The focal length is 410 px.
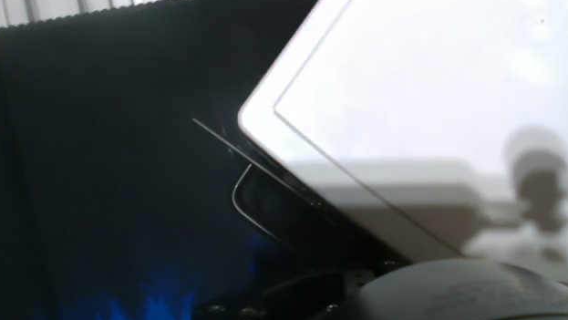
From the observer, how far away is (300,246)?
378 mm

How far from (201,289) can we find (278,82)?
25.4cm

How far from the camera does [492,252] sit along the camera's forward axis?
0.614 ft

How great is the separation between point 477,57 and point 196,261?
0.935 ft

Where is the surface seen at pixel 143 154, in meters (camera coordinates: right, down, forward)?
(-0.125, -0.005, 0.369)

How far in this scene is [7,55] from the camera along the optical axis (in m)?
0.363

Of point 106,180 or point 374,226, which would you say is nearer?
point 374,226

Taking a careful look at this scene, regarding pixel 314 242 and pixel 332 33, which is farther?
pixel 314 242

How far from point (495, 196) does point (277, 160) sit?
10.0cm

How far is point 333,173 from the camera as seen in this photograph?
18.5cm

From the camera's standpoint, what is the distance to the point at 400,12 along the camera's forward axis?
0.596ft

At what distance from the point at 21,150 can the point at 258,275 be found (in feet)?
0.772

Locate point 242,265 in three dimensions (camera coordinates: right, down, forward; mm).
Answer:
(-38, 96, 375)

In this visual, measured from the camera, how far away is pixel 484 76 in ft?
0.606

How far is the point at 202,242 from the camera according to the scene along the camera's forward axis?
0.372 meters

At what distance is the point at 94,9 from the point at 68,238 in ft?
0.666

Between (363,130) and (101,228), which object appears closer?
(363,130)

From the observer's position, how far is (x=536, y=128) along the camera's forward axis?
0.613ft

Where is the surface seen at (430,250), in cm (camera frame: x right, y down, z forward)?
(6.7, 4.1, 18.8)

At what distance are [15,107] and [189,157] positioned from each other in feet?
0.512

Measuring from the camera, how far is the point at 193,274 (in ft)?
1.220
